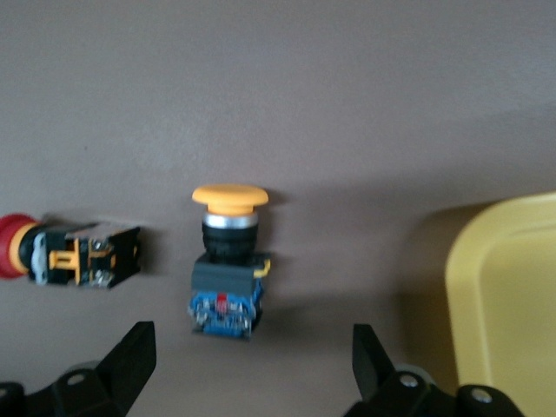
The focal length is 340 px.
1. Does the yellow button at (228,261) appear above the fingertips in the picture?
Yes.
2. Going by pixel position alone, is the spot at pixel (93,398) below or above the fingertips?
Below.
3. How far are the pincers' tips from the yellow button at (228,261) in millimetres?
Roughly 38 mm.
